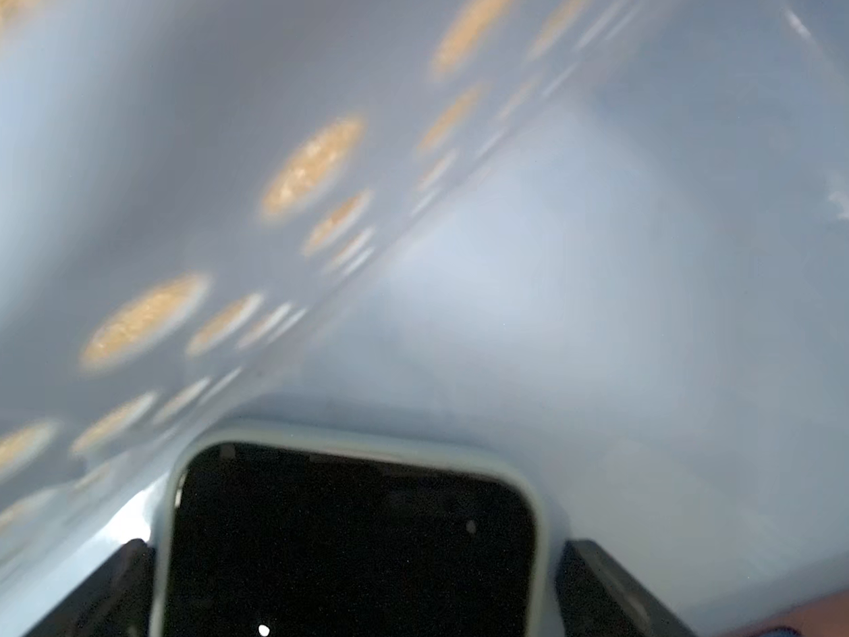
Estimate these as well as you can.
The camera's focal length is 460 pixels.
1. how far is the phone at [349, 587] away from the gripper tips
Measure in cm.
0.8 cm.
